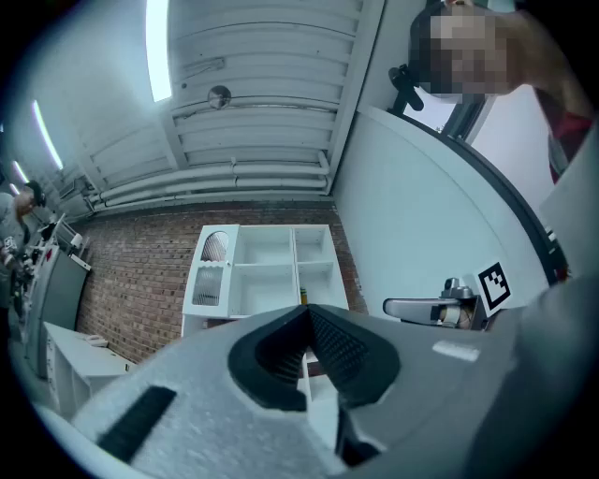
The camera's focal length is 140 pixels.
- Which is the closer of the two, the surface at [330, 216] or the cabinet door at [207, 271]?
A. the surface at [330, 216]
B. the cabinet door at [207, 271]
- B
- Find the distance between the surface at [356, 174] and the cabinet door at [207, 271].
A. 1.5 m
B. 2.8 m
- A
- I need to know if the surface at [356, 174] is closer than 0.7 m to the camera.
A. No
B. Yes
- A
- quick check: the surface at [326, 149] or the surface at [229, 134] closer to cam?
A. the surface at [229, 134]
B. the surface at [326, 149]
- A
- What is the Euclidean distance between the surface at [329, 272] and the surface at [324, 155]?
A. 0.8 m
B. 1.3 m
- B
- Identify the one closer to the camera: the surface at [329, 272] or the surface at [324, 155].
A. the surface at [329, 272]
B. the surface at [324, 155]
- A
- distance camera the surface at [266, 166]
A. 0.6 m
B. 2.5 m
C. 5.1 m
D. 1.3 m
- D
